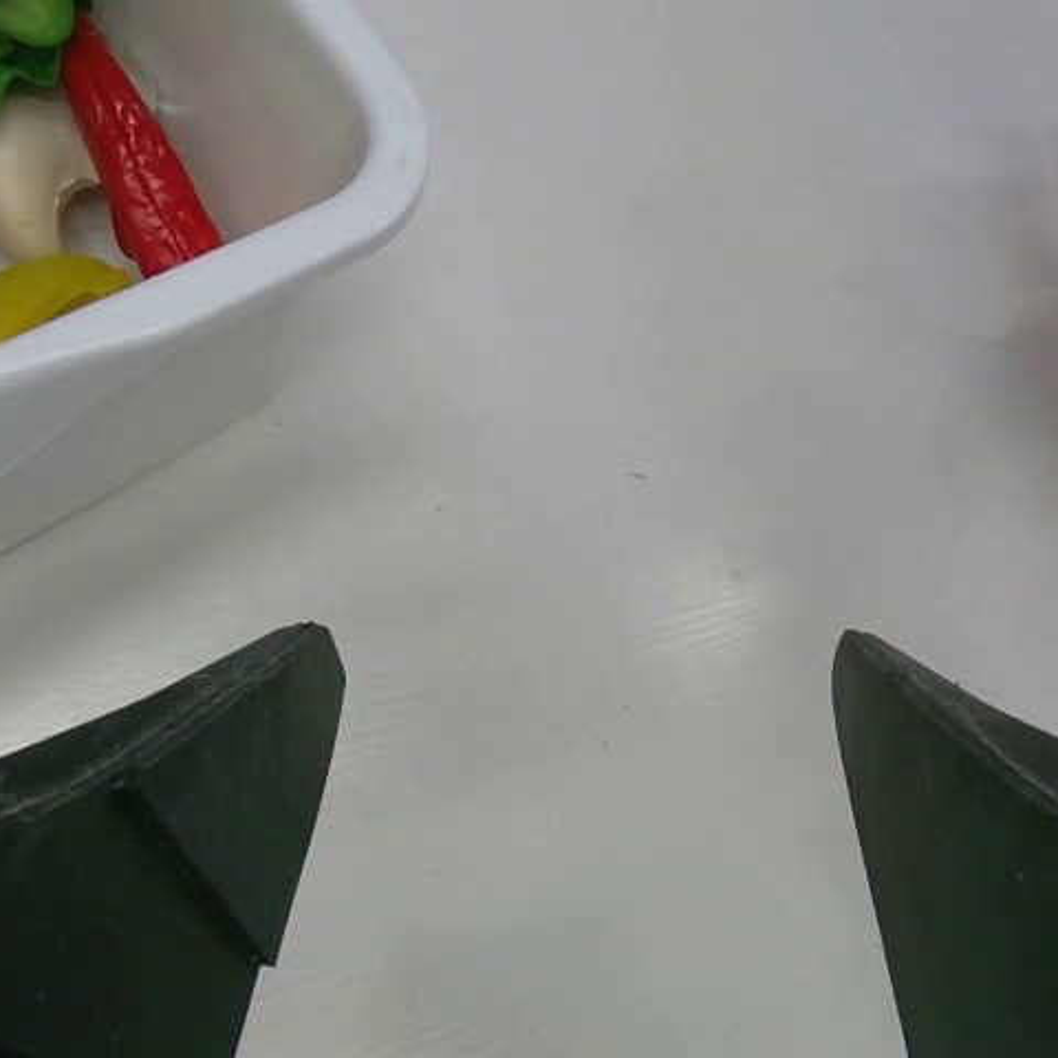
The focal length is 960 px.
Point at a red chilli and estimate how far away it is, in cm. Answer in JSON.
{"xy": [168, 232], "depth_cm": 32.6}
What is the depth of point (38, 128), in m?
0.317
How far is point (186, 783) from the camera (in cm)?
9.8
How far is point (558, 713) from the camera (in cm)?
37.4
